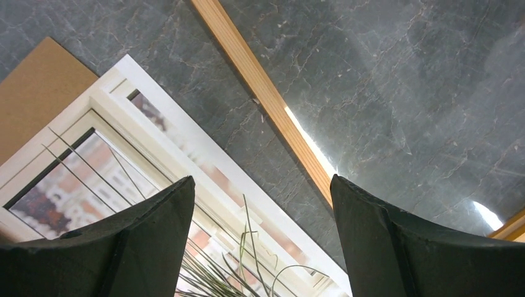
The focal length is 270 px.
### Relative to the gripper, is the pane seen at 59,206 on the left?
yes

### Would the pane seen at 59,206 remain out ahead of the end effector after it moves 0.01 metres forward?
yes

